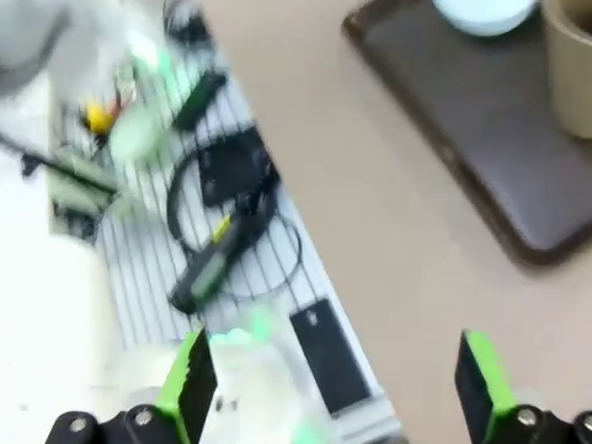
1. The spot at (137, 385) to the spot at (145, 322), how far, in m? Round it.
0.39 meters
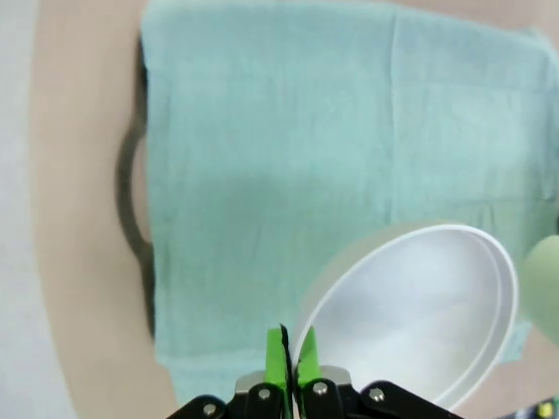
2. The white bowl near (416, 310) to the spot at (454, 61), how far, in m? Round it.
0.25 meters
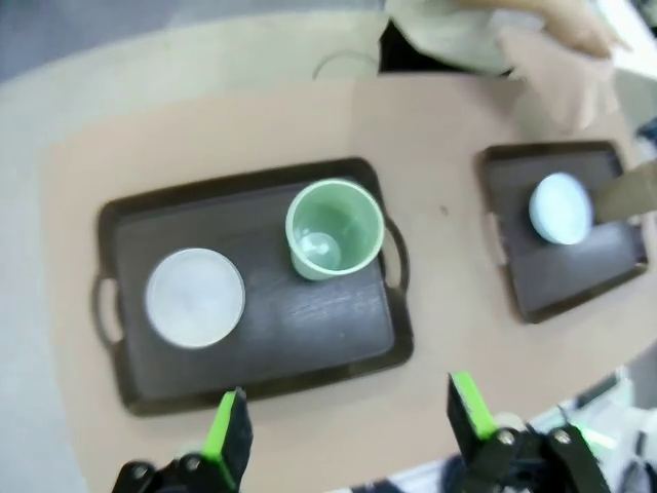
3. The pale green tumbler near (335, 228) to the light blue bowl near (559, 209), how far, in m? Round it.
0.36 meters
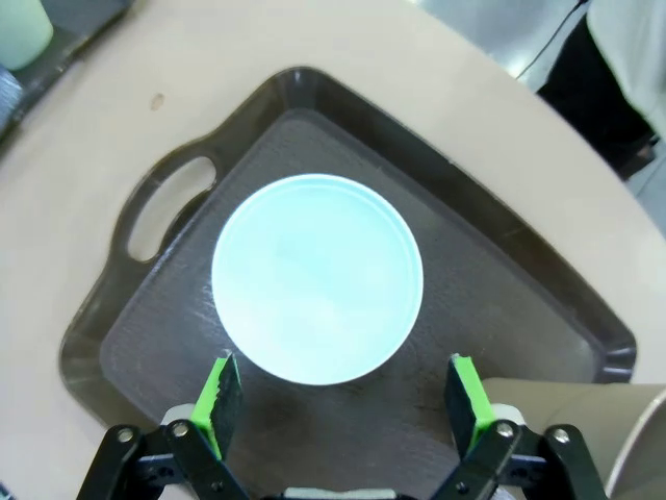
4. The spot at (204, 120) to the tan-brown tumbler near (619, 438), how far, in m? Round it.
0.31 meters
